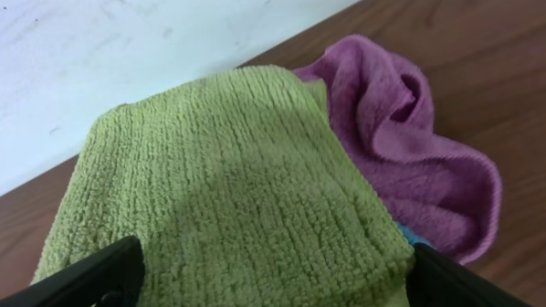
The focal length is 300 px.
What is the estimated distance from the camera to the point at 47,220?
0.320 metres

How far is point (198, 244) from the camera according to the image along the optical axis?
100 mm

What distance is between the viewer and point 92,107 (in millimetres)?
313

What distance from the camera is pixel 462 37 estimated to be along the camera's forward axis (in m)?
0.229

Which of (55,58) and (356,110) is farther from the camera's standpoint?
(55,58)

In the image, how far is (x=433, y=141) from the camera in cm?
17.1

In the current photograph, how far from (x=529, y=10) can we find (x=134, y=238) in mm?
296

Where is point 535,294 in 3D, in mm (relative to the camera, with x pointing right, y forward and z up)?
(145, 161, -78)

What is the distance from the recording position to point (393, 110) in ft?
0.496

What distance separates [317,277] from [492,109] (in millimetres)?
193

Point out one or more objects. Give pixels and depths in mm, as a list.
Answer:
- purple cloth (412, 146): 170 mm
- white wall (120, 47): 273 mm

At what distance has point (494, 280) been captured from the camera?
0.169m

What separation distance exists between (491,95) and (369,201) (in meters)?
0.171

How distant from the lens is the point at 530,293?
0.532 feet

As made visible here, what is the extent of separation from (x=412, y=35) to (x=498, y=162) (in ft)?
0.399

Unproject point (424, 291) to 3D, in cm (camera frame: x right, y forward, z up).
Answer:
(4.3, 8.4, -3.9)

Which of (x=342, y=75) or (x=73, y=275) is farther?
(x=342, y=75)

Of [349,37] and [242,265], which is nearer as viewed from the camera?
[242,265]
